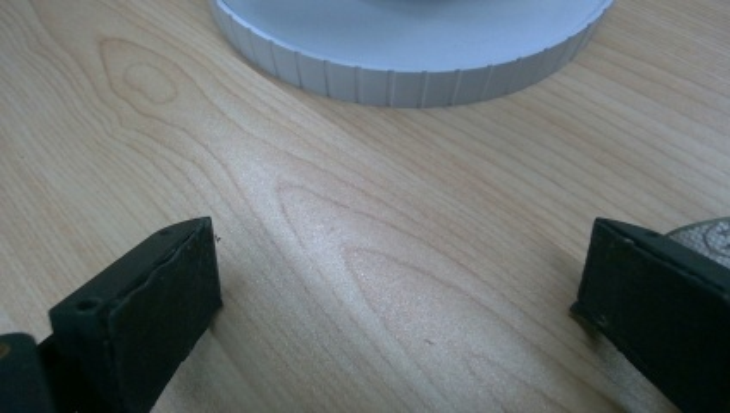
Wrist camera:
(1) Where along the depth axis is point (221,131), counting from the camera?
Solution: Close to 12.0 centimetres.
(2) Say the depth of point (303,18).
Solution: 12.6 centimetres from the camera.
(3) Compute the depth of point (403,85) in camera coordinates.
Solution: Somewhere near 11.5 centimetres.
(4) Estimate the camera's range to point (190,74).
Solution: It's about 13.1 centimetres away.
